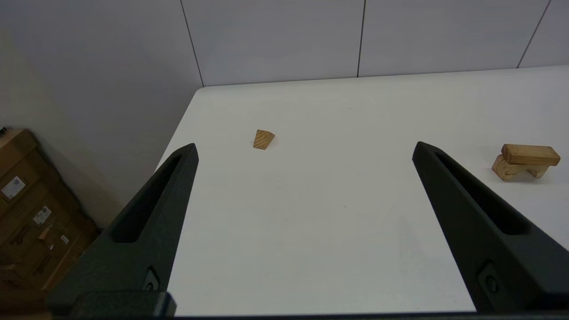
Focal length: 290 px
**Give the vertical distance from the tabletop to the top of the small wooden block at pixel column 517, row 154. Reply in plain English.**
Its top is 0.050 meters up.

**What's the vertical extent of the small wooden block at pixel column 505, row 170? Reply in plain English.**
It's 0.029 meters tall.

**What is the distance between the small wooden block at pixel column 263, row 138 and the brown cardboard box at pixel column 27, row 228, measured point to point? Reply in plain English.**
About 0.889 meters, straight-line.

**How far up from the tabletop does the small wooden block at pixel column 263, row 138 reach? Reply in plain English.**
It's 0.019 meters tall.

